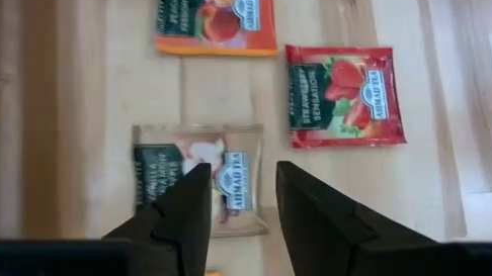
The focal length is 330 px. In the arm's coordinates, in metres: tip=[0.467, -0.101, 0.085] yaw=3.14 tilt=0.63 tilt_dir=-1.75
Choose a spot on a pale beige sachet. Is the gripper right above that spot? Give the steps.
Pale beige sachet: pixel (202, 152)
Spot straight below the gripper: (217, 192)
Gap right in the image ≈ -0.008 m
Gap up in the image ≈ 0.023 m
Image right, in the arm's axes = (cos(yaw), sin(yaw)) = (cos(3.14), sin(3.14)) = (-1.000, 0.002)
Image up, in the arm's axes = (-sin(yaw), cos(yaw)) = (-0.002, -1.000)
Move = gap right * image right + gap up * image up = -0.008 * (-1.000, 0.002) + 0.023 * (-0.002, -1.000) = (0.008, -0.023) m
Target = tip + move = (0.467, -0.101) + (0.008, -0.023) = (0.475, -0.124) m
Distance to move = sqrt(0.008^2 + (-0.023)^2) = 0.024 m
Lined up (within 0.02 m)? 0.024 >= 0.02, so no
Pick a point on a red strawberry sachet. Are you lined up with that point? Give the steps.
Red strawberry sachet: pixel (343, 96)
Spot straight below the gripper: (217, 192)
Gap right in the image ≈ 0.079 m
Gap up in the image ≈ 0.059 m
Image right, in the arm's axes = (cos(yaw), sin(yaw)) = (cos(3.14), sin(3.14)) = (-1.000, 0.002)
Image up, in the arm's axes = (-sin(yaw), cos(yaw)) = (-0.002, -1.000)
Move = gap right * image right + gap up * image up = 0.079 * (-1.000, 0.002) + 0.059 * (-0.002, -1.000) = (-0.079, -0.059) m
Target = tip + move = (0.467, -0.101) + (-0.079, -0.059) = (0.388, -0.160) m
Distance to move = sqrt((-0.079)^2 + (-0.059)^2) = 0.099 m
Lined up (within 0.02 m)? 0.099 >= 0.02, so no
